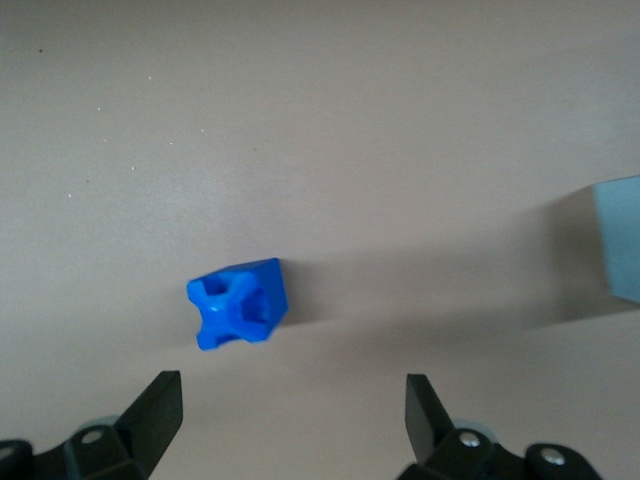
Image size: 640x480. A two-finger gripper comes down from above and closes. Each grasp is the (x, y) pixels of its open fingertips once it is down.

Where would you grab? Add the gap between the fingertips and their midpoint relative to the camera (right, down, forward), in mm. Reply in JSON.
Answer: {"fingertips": [[185, 329], [289, 283]], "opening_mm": 79, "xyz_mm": [-59, 45, 261]}

